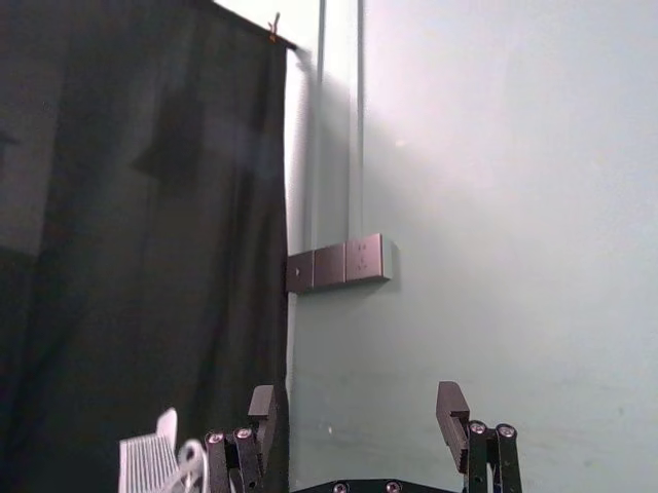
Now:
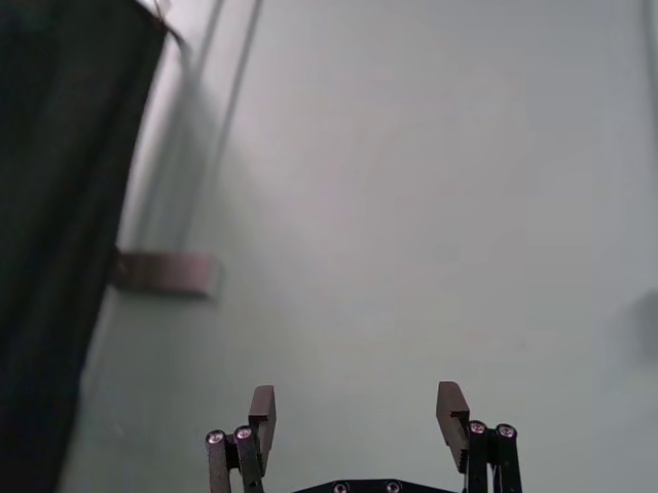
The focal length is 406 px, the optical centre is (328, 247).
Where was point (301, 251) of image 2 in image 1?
[480, 205]
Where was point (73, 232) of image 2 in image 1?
[249, 247]
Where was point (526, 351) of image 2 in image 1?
out of view
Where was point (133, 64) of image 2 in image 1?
[262, 83]
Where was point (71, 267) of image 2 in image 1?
[254, 279]
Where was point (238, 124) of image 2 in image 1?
[373, 101]
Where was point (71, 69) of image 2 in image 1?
[215, 101]
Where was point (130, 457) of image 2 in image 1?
[348, 456]
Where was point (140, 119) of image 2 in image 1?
[280, 131]
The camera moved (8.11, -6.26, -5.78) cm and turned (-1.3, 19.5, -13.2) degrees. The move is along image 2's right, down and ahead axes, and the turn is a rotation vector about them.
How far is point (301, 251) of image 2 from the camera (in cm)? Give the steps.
In image 1: (480, 205)
Lens distortion: small
Without the rotation = (480, 205) rotated by (1.3, -19.5, 13.2) degrees = (343, 217)
Disparity in x = 343 - 301 = 42 px
Pixels from centre = 343 - 328 = 15 px
Depth = (focal length · move right - pixels from centre · move ahead) / disparity = (406 · 8.11 - 15 · (-5.78)) / 42 = (3292.66 - (-86.7)) / 42 = 3379.36 / 42 = 80.5 cm
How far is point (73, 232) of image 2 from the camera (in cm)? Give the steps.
In image 1: (249, 247)
Lens distortion: small
Without the rotation = (249, 247) rotated by (1.3, -19.5, 13.2) degrees = (94, 199)
Disparity in y = 199 - 232 = -33 px
Pixels from centre = 199 - 247 = -48 px
Depth = (focal length · move down - pixels from centre · move ahead) / disparity = (406 · (-6.26) - (-48) · (-5.78)) / (-33) = (-2541.56 - 277.44) / (-33) = -2819 / (-33) = 85.4 cm
